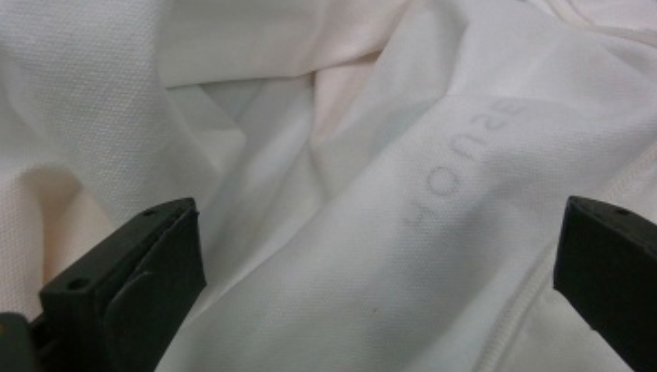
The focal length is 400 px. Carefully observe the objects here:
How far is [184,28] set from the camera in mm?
156

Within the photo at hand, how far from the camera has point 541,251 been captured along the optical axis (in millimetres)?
116

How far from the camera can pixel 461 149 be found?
0.111 m

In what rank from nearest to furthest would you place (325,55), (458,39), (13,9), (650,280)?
(650,280) → (13,9) → (458,39) → (325,55)

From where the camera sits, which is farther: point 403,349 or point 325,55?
point 325,55

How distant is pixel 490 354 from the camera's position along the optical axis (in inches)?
4.38

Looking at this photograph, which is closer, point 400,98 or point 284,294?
point 284,294

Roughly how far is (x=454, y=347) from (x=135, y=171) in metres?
0.097

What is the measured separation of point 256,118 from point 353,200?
3.52 inches

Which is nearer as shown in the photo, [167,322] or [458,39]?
[167,322]

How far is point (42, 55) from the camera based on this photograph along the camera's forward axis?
3.45 inches

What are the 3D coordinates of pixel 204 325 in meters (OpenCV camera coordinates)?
(-0.035, 0.040, 0.112)

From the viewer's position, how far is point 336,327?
10.7cm

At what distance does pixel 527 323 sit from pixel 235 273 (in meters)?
0.104

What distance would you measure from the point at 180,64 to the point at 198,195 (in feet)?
0.247

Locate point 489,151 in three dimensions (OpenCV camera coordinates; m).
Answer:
(0.045, -0.010, 0.109)

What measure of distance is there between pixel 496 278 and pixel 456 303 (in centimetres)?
1.5

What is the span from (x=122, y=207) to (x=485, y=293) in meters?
0.101

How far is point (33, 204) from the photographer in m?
0.116

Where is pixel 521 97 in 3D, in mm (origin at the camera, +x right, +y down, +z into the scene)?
(63, -29, 126)

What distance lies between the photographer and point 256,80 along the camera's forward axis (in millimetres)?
194

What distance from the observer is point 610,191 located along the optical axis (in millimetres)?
113

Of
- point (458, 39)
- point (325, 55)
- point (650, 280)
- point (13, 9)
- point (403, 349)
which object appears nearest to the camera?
point (650, 280)
